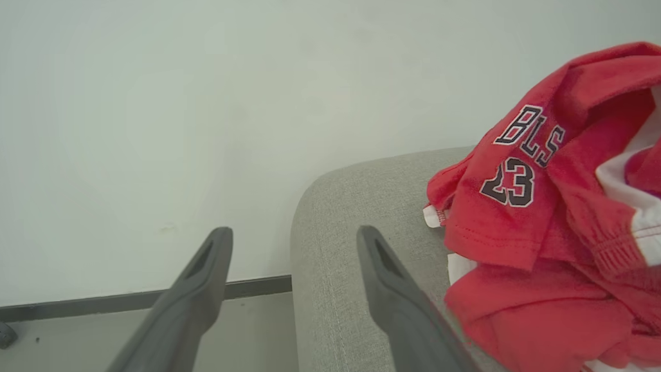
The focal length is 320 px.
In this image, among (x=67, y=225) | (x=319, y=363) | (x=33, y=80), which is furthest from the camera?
(x=67, y=225)

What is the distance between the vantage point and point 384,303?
0.270ft

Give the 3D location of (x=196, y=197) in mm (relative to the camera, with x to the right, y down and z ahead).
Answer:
(-238, 19, 546)

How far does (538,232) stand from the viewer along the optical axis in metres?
0.184

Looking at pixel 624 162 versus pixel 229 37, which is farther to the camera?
pixel 229 37

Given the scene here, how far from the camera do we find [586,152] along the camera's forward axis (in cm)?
17.8

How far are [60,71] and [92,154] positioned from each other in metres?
0.125

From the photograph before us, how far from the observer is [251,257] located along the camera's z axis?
0.627 m

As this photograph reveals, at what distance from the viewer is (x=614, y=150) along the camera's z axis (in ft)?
0.577

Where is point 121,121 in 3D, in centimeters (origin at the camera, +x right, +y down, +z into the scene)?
(-32.0, -10.1, 47.0)

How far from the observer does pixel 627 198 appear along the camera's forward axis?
0.500 feet

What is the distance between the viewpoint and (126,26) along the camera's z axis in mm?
416

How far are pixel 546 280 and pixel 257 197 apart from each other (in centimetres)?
46.1

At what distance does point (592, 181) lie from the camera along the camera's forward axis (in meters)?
0.173

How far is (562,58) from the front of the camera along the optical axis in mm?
500

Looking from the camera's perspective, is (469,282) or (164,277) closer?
(469,282)

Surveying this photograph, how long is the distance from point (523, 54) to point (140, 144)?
0.597 metres

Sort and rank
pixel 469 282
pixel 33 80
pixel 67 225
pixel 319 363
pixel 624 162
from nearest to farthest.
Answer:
pixel 624 162, pixel 469 282, pixel 319 363, pixel 33 80, pixel 67 225

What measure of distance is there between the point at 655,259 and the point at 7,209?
0.820 metres

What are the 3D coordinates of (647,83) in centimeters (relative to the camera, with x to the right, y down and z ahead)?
(14.0, -4.5, 14.5)

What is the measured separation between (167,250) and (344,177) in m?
0.406

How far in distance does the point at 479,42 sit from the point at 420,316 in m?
0.503

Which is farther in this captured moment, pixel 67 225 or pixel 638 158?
pixel 67 225
